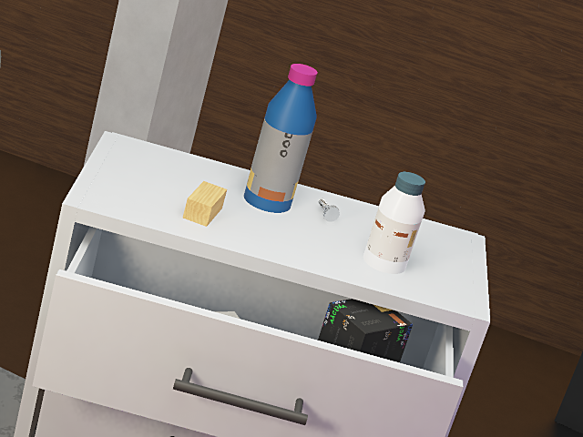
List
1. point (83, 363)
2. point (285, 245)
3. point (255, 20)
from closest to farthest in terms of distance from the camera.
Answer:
1. point (83, 363)
2. point (285, 245)
3. point (255, 20)

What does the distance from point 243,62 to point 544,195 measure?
101.1cm

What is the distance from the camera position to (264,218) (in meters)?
1.594

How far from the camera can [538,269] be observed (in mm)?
4435

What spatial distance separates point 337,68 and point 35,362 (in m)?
2.866

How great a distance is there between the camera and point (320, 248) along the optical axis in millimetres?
1561

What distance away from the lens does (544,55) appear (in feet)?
13.711

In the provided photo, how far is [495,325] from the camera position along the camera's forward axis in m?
4.544

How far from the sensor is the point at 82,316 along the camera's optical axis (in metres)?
1.424

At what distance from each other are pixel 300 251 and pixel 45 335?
29.1 cm

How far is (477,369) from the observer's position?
427.1 centimetres

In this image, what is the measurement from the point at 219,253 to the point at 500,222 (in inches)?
117.72

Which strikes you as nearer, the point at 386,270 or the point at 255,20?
the point at 386,270

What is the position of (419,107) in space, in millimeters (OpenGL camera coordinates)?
(389, 337, -4334)

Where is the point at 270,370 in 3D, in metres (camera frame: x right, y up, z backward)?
(-0.021, -0.152, -1.430)

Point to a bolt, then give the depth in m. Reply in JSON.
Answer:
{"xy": [329, 210], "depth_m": 1.619}

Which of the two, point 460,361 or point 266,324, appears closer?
point 460,361

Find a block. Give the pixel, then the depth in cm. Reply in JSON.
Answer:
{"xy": [204, 203], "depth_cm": 153.1}

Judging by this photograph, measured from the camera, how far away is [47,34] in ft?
14.929
